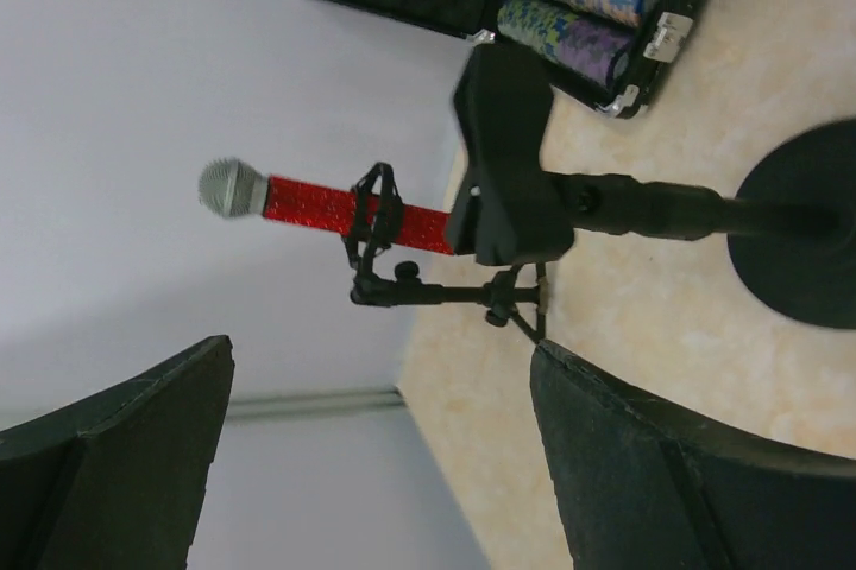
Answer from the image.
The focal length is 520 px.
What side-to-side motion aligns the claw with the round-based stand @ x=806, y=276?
23.2 cm right
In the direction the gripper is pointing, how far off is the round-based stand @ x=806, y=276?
about 9.9 cm
